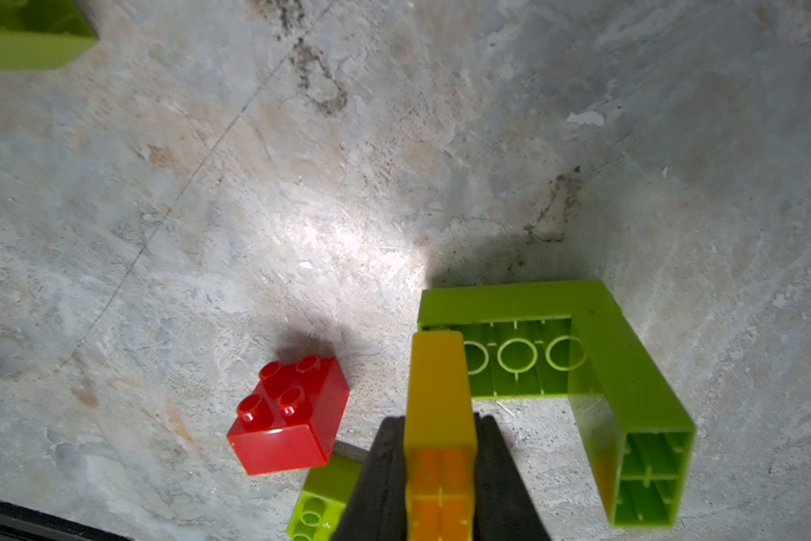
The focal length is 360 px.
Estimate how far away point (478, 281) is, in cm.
13.8
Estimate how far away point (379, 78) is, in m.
0.112
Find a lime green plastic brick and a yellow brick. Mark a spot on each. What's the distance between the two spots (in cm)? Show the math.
Lime green plastic brick: at (550, 338), depth ≈ 11.4 cm
Yellow brick: at (439, 415), depth ≈ 8.0 cm
Offset across the image ≈ 3.6 cm
Depth offset = 11.4 - 8.0 = 3.4 cm
Distance = √(offset across the image² + depth offset²) = √(3.6² + 3.4²) = 5.0 cm
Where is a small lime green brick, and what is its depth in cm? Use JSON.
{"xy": [331, 480], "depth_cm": 16.4}
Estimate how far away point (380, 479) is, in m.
0.072
